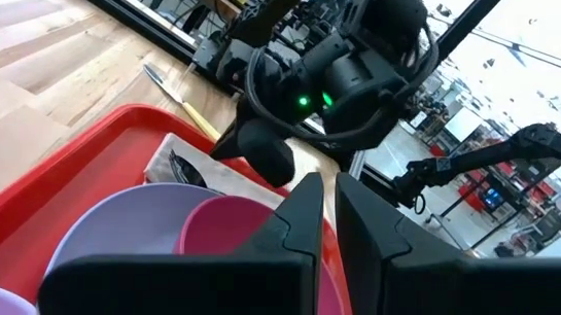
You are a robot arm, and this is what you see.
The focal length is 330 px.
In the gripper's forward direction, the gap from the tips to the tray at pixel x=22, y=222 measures 11 cm.
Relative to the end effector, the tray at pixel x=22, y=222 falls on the left.
